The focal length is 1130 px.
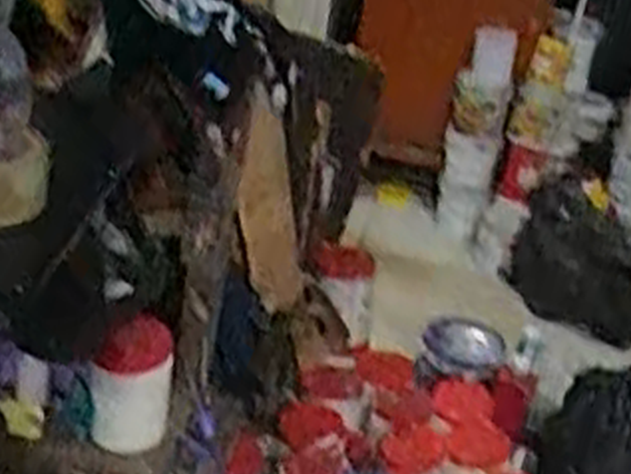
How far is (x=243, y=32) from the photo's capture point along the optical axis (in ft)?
4.184

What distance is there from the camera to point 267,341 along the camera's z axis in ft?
5.764

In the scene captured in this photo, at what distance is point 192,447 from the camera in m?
1.523

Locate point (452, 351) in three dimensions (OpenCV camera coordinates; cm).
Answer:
(24.1, 20.0, 198.0)

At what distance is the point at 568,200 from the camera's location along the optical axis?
235.9cm

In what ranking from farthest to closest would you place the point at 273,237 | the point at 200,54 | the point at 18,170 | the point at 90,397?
the point at 273,237 → the point at 90,397 → the point at 200,54 → the point at 18,170

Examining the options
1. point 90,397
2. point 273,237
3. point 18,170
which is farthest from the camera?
point 273,237

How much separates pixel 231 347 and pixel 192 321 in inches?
10.18

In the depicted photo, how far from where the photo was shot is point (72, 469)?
58.89 inches

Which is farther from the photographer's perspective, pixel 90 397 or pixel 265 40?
pixel 90 397

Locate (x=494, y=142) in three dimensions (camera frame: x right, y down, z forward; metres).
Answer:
(0.400, -0.211, 2.518)

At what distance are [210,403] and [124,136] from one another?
1.330ft

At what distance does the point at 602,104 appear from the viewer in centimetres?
282.8

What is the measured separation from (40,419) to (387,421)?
22.33 inches

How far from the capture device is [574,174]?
2350 millimetres

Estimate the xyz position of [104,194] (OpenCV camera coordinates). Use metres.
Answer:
(-0.242, -0.049, 1.302)

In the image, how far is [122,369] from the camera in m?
1.407

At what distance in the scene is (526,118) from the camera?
2.424 meters

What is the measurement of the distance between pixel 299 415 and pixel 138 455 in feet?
1.026

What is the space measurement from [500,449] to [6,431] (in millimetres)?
739

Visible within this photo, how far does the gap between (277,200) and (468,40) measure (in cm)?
86.8

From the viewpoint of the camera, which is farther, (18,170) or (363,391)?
(363,391)

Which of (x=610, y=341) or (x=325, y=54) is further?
(x=610, y=341)
